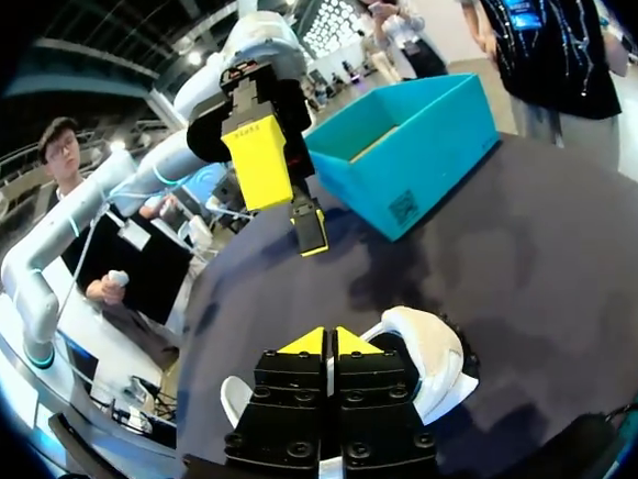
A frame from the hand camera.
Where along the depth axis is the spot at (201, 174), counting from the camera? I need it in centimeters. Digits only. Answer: 276.5
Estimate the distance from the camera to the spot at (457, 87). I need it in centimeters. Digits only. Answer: 24.5
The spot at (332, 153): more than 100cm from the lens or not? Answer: No.
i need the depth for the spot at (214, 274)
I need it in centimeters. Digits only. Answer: 76.4
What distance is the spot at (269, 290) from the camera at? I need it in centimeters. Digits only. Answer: 46.5
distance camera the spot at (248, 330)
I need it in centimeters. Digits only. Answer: 42.0
